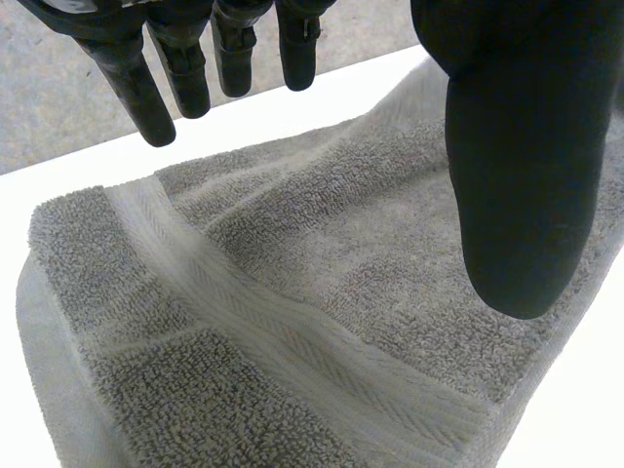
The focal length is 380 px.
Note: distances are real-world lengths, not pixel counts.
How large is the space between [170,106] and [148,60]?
7.5cm

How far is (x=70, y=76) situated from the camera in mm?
560

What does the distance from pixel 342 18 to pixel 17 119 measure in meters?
0.59

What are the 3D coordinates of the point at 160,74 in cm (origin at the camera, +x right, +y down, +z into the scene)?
(-24.8, -26.4, 61.7)

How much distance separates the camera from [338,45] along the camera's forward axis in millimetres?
773

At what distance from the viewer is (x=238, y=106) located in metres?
0.66

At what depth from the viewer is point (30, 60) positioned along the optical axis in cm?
53.0

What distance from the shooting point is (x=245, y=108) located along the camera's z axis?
63.6 cm

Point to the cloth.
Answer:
[292, 292]

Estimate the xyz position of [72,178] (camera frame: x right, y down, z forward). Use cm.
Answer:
(-30.5, -7.4, 48.2)

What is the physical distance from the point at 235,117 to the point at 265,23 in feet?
0.70

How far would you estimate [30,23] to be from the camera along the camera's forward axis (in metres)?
0.52

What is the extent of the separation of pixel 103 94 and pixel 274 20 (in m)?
0.32

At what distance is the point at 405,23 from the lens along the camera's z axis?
0.84m

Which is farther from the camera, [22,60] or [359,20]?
[359,20]

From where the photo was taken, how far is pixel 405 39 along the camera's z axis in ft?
2.80

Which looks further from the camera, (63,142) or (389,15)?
(389,15)
